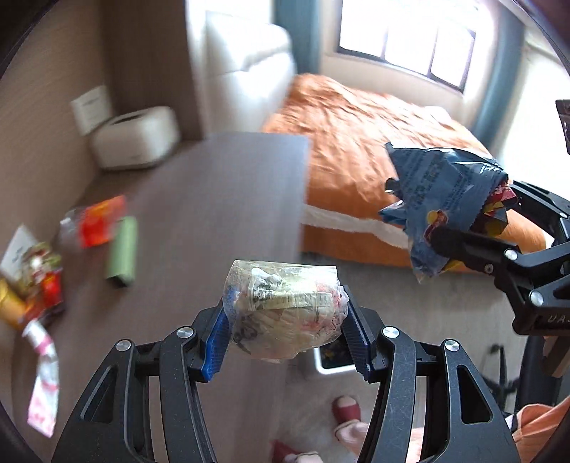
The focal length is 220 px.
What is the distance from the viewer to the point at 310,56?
1.554m

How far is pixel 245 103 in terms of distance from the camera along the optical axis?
616mm

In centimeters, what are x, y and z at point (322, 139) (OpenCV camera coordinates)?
(17.1, -45.1, 90.3)

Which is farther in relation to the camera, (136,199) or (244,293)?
(136,199)

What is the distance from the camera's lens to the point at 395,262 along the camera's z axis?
987mm

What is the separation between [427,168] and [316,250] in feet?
2.941

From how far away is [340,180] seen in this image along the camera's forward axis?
0.740 metres

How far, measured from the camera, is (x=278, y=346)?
3.70 inches

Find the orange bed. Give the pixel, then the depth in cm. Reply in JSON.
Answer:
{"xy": [356, 142], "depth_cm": 92.4}

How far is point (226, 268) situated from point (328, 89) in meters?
1.612

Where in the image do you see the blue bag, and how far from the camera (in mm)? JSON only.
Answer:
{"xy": [445, 210], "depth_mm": 101}

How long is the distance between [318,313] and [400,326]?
1.080 meters

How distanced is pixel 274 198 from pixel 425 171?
0.207 m

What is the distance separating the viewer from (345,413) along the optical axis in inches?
25.62

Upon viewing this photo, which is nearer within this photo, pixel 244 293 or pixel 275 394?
pixel 244 293

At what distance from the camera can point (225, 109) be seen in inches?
21.43

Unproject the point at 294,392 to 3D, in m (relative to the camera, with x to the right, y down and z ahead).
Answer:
(0.038, 0.637, 0.751)

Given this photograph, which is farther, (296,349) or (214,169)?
(214,169)

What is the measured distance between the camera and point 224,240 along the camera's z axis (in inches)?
9.58
